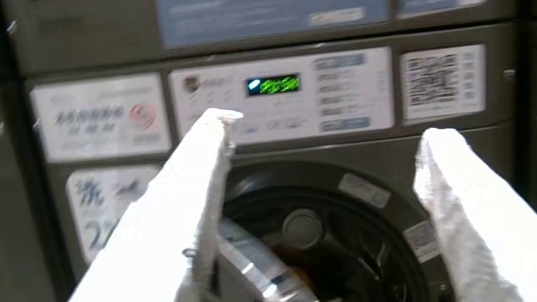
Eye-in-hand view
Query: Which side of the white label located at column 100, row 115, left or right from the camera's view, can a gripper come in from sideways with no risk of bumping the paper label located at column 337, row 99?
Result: left
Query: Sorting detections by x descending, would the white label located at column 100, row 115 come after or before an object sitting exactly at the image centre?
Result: after
